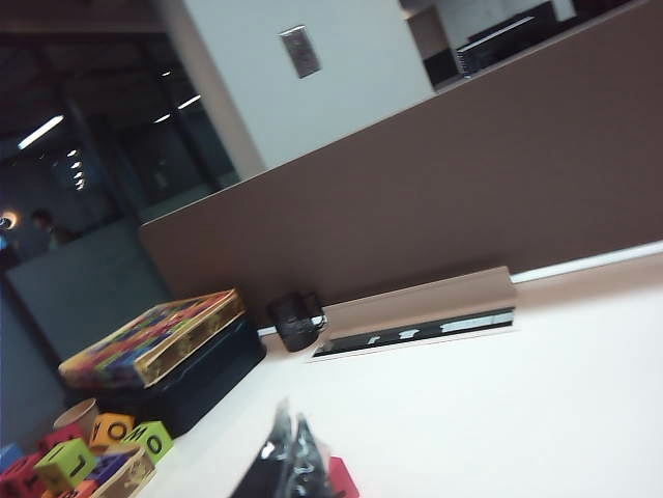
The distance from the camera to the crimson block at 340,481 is 50 cm.
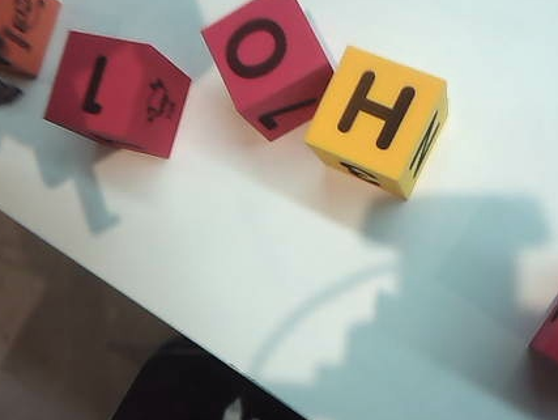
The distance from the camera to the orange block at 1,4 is 35 cm.
